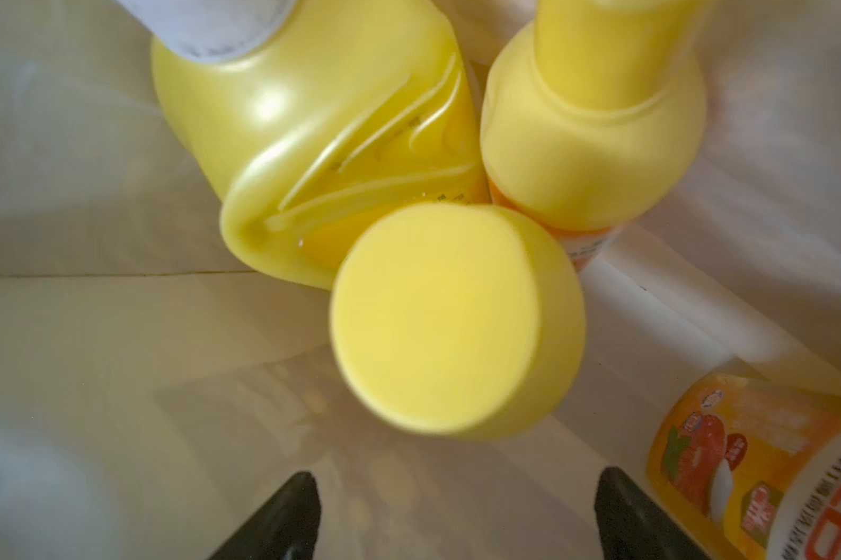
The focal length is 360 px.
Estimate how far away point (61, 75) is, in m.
0.08
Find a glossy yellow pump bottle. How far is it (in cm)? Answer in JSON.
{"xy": [593, 109], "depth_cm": 6.6}
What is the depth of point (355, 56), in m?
0.08
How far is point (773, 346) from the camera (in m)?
0.20
